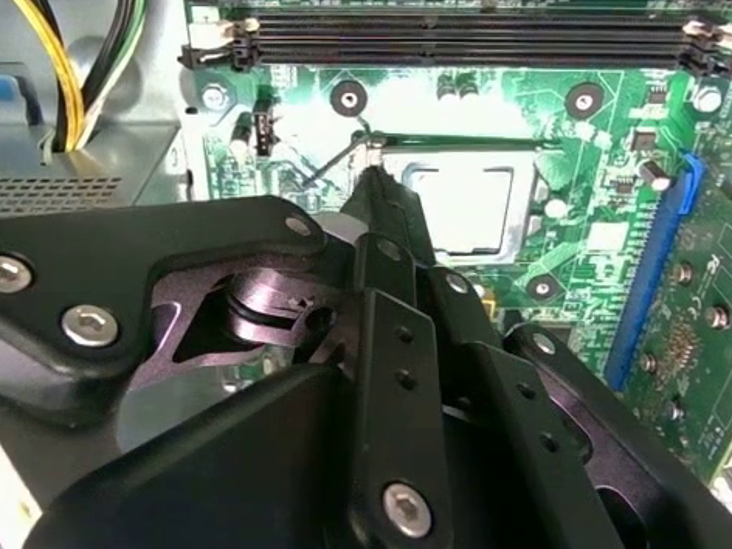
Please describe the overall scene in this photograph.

A black multi-jointed robotic gripper extends over a green circuit board inside a metal computer case. Its tip is near a silver processor socket, with dark memory slots along the top of the board. Yellow, black, green and white wires are visible at the upper left, and a blue slot is visible on the right.

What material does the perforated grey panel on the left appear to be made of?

Sheet metal

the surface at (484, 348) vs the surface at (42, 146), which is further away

The surface at (42, 146)

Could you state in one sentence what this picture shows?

The picture shows a black robotic gripper reaching towards the processor area of a green computer motherboard.

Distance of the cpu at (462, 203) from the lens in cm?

21.4 cm

